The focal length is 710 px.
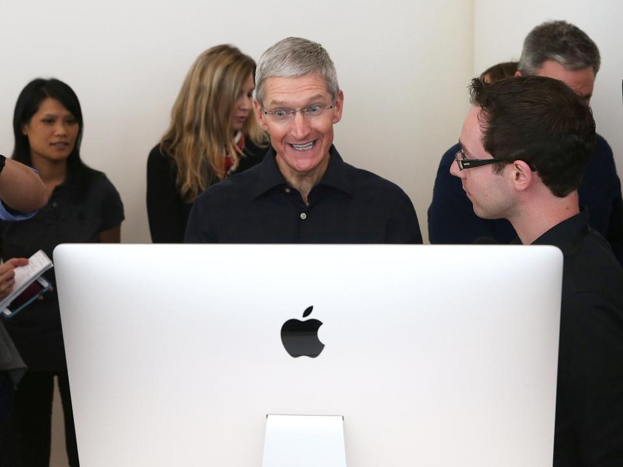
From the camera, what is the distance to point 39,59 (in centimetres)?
350

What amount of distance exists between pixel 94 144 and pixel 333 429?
2862 mm

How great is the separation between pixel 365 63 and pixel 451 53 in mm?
504

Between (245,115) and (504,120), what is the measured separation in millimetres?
1752

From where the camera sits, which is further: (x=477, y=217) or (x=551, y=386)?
(x=477, y=217)

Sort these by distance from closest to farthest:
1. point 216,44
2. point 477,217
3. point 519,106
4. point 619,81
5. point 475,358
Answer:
point 475,358, point 519,106, point 477,217, point 619,81, point 216,44

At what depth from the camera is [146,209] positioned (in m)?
3.73

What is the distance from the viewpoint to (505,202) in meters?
1.60

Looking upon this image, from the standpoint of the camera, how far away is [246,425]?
1153 mm

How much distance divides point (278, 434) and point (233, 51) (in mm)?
2278

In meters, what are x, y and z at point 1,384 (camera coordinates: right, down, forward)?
(-0.76, 0.37, 1.74)

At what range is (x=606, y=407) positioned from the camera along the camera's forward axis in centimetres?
130

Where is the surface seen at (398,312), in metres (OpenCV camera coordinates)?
(0.14, 0.12, 1.11)

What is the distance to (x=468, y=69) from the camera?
155 inches

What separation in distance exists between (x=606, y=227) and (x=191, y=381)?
1.94 metres

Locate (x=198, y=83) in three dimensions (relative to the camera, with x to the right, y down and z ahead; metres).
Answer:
(-0.49, -0.66, 3.08)

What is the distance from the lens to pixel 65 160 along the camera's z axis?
299 centimetres

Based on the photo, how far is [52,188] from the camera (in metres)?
2.90

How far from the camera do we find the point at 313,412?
1.15 metres

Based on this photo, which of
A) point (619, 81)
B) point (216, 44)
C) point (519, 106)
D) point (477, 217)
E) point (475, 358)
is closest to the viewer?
point (475, 358)

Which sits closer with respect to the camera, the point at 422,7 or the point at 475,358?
the point at 475,358

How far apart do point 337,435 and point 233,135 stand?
219 cm

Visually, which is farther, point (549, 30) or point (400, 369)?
point (549, 30)
